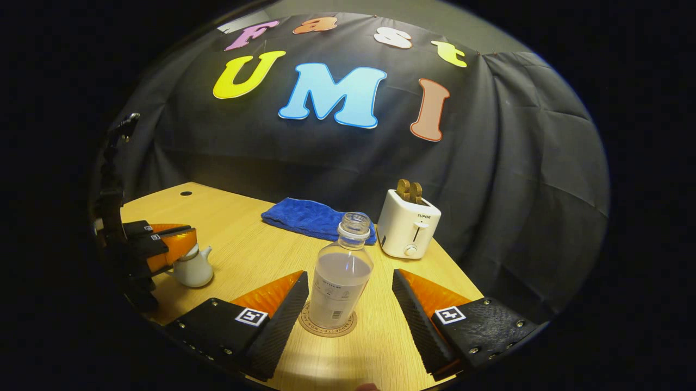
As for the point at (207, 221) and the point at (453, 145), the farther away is the point at (453, 145).
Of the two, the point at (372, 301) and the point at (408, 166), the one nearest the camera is the point at (372, 301).
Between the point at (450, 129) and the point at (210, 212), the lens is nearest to the point at (210, 212).
